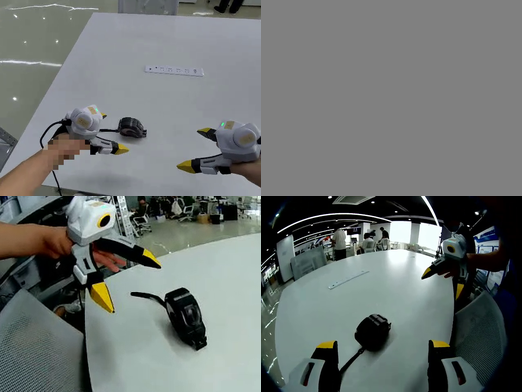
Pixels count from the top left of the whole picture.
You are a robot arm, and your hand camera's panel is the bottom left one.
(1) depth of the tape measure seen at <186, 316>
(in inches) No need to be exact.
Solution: 10 in
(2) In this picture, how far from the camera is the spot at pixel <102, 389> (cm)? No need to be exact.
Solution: 27 cm
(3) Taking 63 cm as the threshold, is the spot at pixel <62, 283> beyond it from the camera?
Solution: Yep
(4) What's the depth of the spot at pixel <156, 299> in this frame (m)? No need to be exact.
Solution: 0.43 m
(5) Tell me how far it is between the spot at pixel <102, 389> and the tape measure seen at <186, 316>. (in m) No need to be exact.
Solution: 0.20 m
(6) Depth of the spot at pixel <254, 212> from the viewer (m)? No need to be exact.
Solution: 4.00 m
